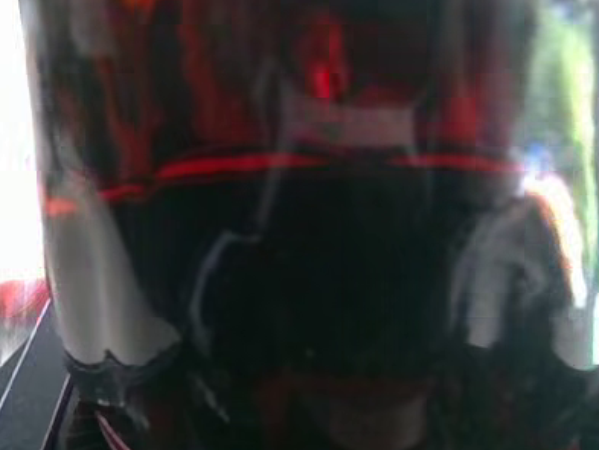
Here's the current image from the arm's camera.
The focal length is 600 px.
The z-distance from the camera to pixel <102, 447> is 6.3cm.
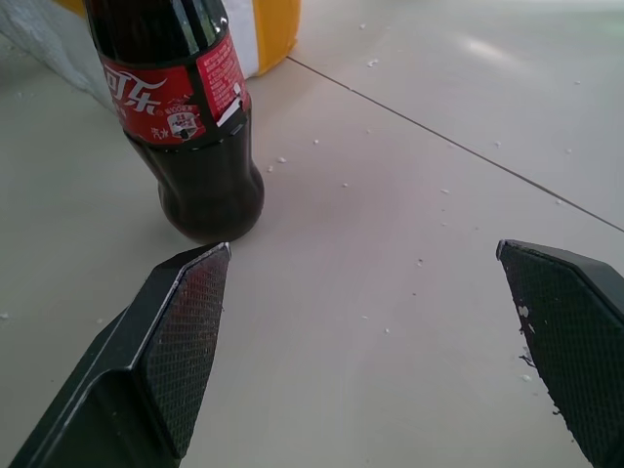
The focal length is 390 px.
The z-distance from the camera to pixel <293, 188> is 25.6cm.
